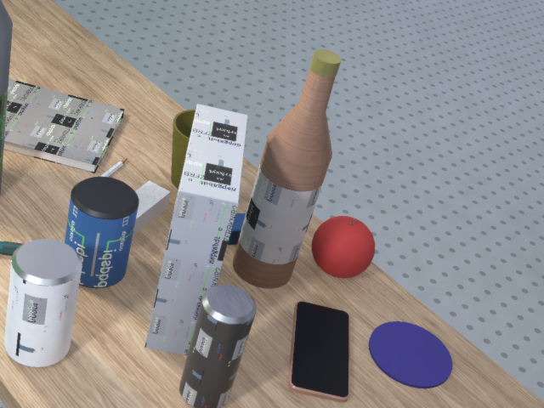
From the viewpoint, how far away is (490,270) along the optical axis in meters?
2.606

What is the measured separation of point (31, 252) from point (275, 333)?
30.7cm

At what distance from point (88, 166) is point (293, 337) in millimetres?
374

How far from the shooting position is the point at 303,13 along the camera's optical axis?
3786 mm

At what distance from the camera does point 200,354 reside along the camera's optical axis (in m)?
0.845

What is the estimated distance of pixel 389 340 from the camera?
1035mm

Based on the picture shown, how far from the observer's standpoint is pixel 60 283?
2.680ft

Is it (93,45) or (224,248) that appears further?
(93,45)

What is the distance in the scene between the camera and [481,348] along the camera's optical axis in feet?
7.599

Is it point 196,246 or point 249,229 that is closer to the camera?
point 196,246

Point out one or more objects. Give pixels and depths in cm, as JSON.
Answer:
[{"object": "coaster", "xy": [410, 354], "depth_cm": 102.3}, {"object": "can", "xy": [217, 346], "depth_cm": 83.0}]

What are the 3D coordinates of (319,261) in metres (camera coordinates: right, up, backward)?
(0.059, -0.072, -1.086)

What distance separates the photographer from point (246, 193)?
120.9cm

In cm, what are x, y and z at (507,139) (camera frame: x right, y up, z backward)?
(89.5, 24.4, -330.4)

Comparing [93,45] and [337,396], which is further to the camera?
[93,45]

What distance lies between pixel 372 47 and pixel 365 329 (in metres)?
2.774

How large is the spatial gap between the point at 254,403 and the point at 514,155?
2513 millimetres

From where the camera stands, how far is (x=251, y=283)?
1.060 m
